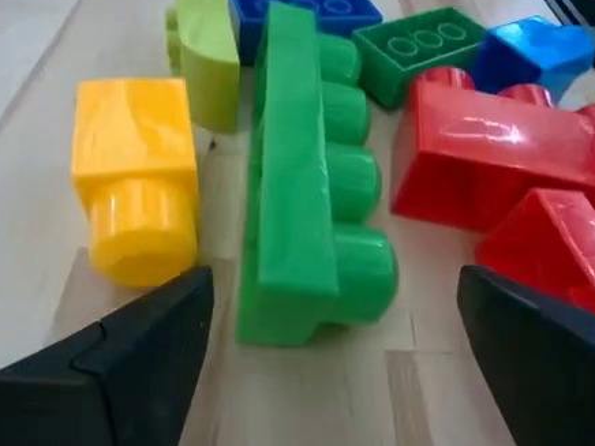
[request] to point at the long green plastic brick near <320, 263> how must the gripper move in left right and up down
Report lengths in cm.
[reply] 0.6cm to the left, 1.1cm up.
